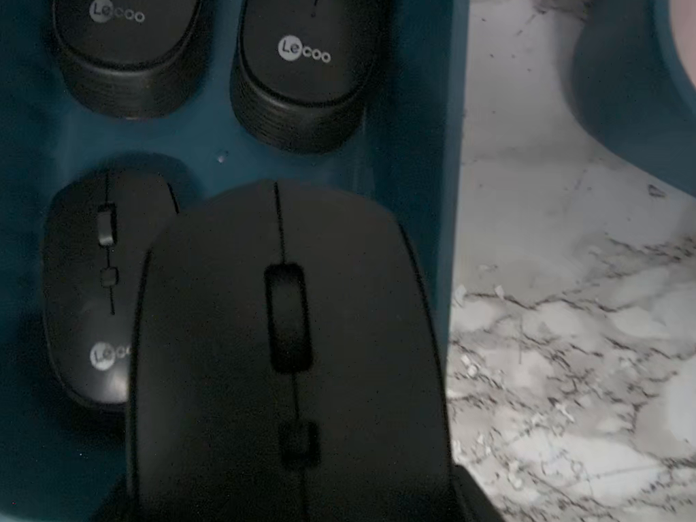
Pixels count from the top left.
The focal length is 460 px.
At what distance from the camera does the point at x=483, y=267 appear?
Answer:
The depth is 22 centimeters.
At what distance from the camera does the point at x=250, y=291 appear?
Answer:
The depth is 7 centimeters.
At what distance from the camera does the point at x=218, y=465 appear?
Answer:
The depth is 7 centimeters.
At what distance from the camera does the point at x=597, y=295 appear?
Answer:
The depth is 23 centimeters.
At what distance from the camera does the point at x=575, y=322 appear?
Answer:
The depth is 23 centimeters.
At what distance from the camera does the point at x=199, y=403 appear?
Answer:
The depth is 7 centimeters.
